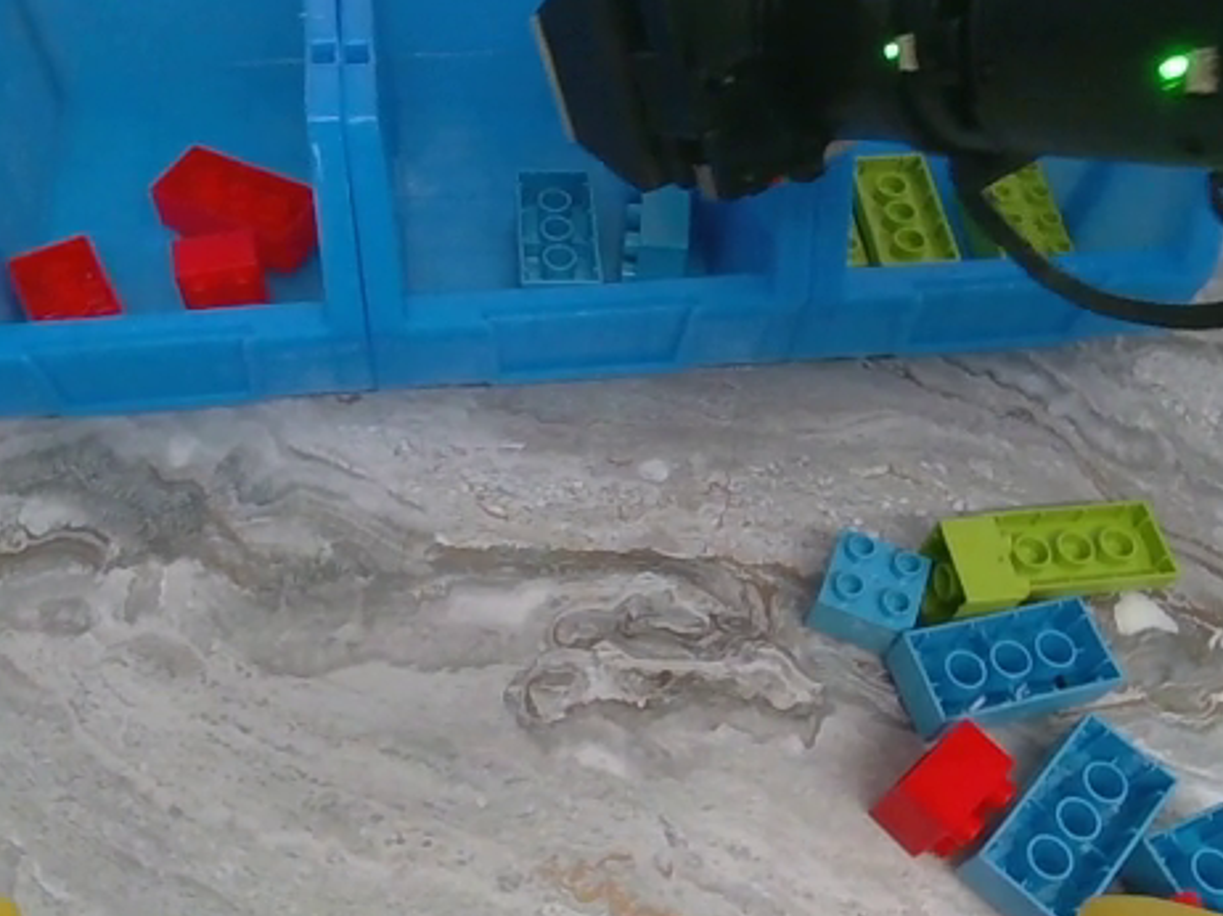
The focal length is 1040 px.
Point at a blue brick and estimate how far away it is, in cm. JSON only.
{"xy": [1039, 657], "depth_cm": 33.1}
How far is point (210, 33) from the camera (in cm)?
47.9
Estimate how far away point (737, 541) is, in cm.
37.5
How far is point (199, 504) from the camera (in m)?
0.38
